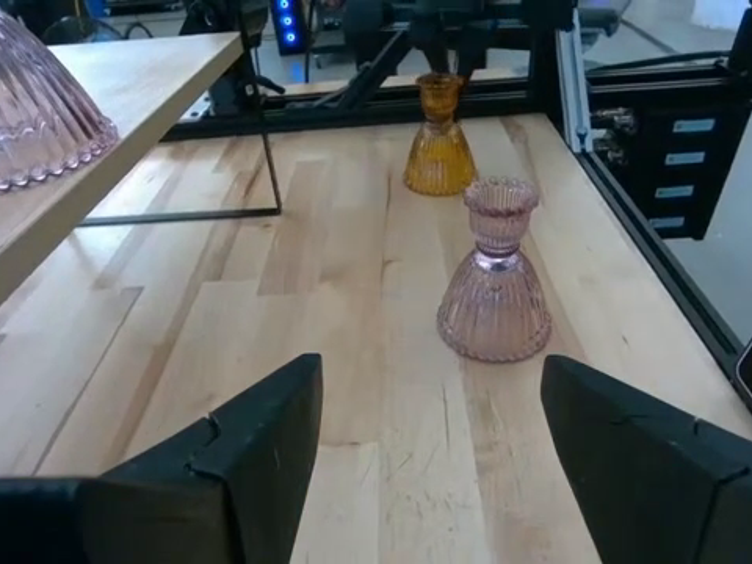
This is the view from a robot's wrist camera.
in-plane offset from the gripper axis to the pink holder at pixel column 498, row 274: right: 0.05m; down: 0.03m
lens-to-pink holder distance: 0.28m
